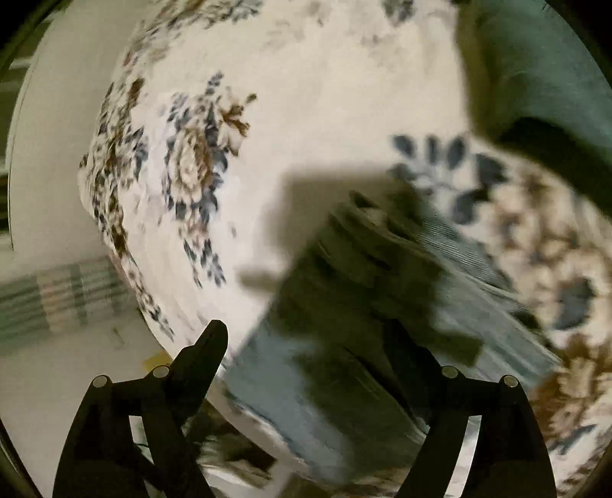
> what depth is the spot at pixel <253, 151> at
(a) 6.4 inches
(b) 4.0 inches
(a)
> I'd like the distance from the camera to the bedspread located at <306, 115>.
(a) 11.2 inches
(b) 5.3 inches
(b)
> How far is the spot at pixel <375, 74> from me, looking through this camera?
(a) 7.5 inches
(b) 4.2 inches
(b)
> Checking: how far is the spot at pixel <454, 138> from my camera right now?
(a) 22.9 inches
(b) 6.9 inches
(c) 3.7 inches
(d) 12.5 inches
(c)
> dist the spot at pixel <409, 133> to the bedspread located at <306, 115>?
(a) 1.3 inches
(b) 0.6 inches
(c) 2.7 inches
(c)
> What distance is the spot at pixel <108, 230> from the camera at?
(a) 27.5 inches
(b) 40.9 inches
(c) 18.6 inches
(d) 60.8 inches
(c)
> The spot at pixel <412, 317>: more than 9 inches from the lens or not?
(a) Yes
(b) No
(b)
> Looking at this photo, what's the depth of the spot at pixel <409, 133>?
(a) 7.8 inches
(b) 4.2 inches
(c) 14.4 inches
(b)
